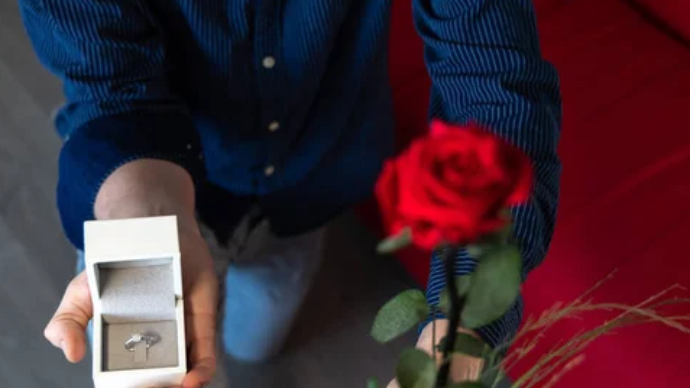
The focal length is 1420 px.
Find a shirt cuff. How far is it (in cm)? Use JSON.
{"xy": [119, 151], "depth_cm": 97.2}
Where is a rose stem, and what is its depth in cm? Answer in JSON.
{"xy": [444, 367], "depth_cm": 70.0}
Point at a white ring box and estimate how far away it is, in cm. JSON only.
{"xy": [135, 303], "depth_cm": 93.3}
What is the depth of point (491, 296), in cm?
66.9
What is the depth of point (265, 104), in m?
1.085
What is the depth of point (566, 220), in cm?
120.4
